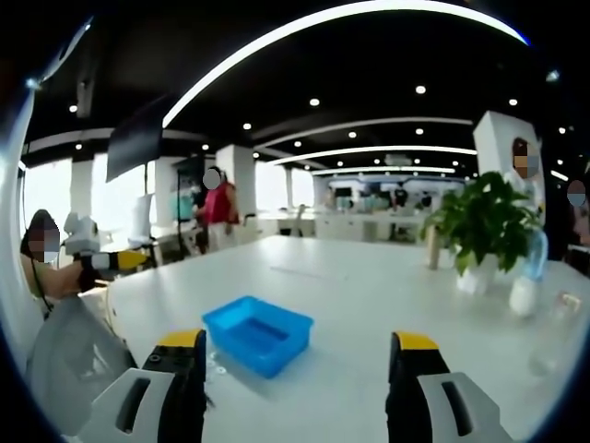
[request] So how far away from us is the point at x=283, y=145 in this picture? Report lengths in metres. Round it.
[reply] approx. 4.51 m
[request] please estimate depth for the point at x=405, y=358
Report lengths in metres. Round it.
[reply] approx. 0.10 m
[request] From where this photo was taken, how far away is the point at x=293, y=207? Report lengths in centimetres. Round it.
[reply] approx. 495 cm
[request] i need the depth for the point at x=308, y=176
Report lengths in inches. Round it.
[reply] approx. 201 in
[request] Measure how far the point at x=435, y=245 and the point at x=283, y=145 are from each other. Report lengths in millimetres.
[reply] approx. 4630 mm
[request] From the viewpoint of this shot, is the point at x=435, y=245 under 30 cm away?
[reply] no
